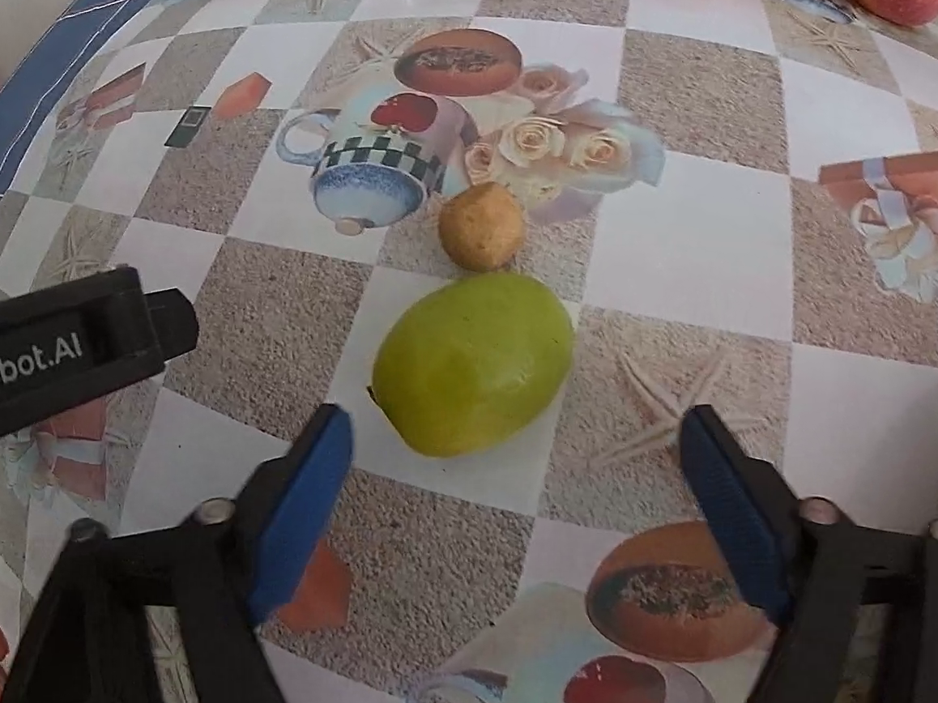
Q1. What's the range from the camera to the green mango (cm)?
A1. The depth at the green mango is 10.1 centimeters.

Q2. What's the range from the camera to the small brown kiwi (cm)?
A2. The depth at the small brown kiwi is 13.1 centimeters.

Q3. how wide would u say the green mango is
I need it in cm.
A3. A grasp on the green mango requires a jaw opening of about 4.7 centimeters.

